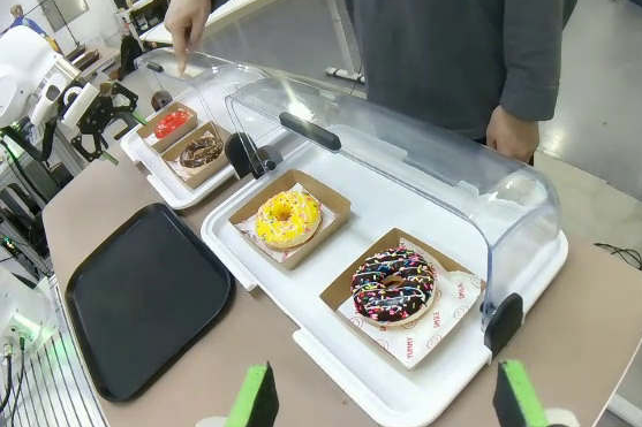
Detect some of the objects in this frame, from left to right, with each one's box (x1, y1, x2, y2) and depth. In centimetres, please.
1. black tray: [65, 204, 233, 402]; 58.4 cm
2. white tray: [121, 73, 284, 209]; 59.3 cm
3. clear plastic cover: [136, 48, 269, 132]; 58.1 cm
4. brown cardboard box: [137, 101, 198, 153]; 90.3 cm
5. red donut: [154, 109, 190, 139]; 85.7 cm
6. brown cardboard box: [161, 122, 231, 189]; 70.6 cm
7. chocolate sprinkle donut: [180, 135, 224, 168]; 74.7 cm
8. clear plastic cover: [228, 77, 560, 320]; 32.3 cm
9. brown cardboard box: [229, 169, 350, 269]; 58.5 cm
10. yellow donut: [256, 191, 320, 249]; 56.8 cm
11. brown cardboard box: [320, 228, 471, 344]; 48.0 cm
12. chocolate sprinkle donut: [352, 247, 436, 325]; 45.5 cm

